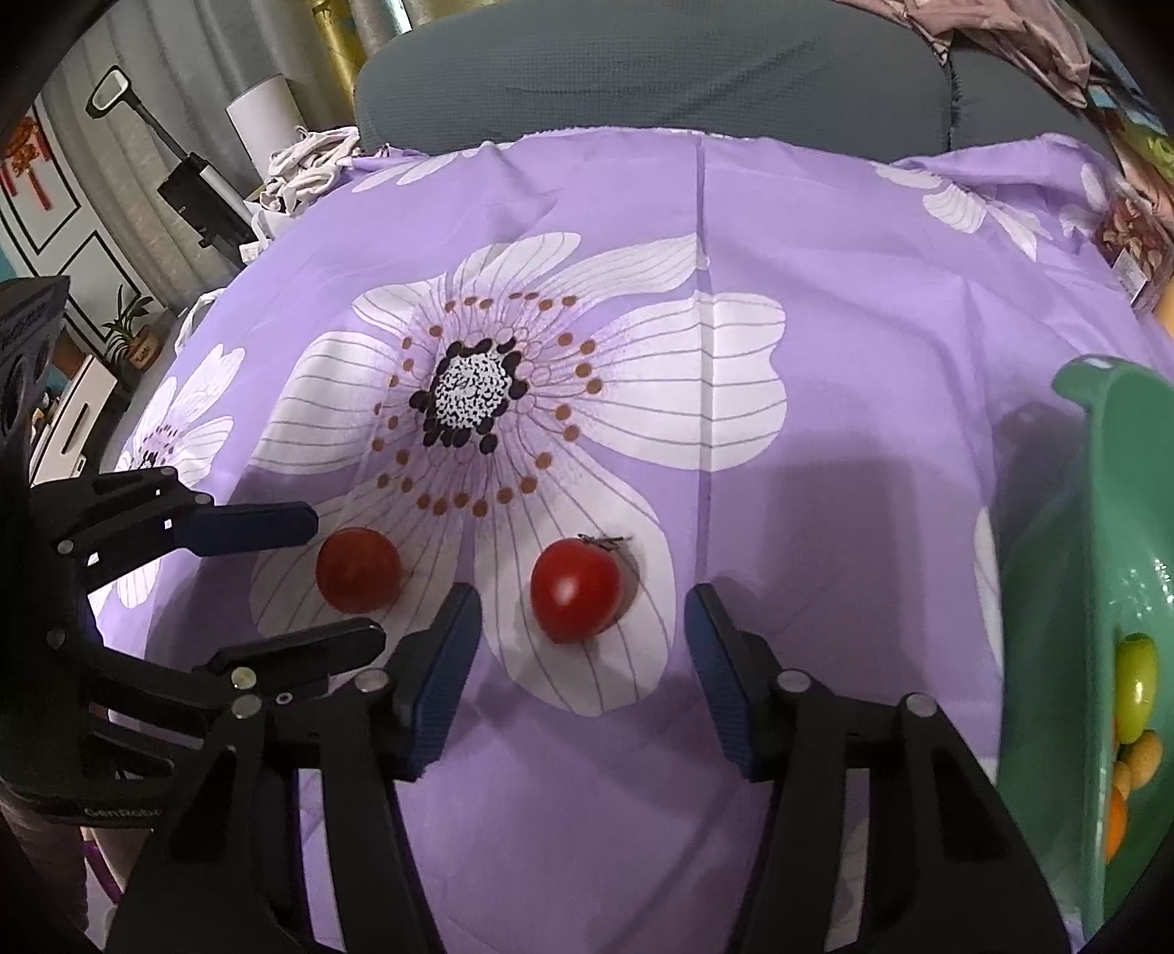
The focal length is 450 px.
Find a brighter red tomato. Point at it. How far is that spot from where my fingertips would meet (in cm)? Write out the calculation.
Where the fingertips would meet: pixel (592, 605), depth ≈ 12.9 cm
Brighter red tomato: pixel (577, 584), depth ≈ 12.2 cm
Forward = object depth − fingertip depth = 12.2 − 12.9 = -0.7 cm
Right of the fingertips ≈ -0.4 cm
Down from the fingertips ≈ -0.8 cm
Distance = √(forward² + right² + down²) = √((-0.7)² + (-0.4)² + (-0.8)²) = 1.1 cm
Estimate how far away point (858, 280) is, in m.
0.187
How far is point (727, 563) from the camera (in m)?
0.127
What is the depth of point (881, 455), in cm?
12.1
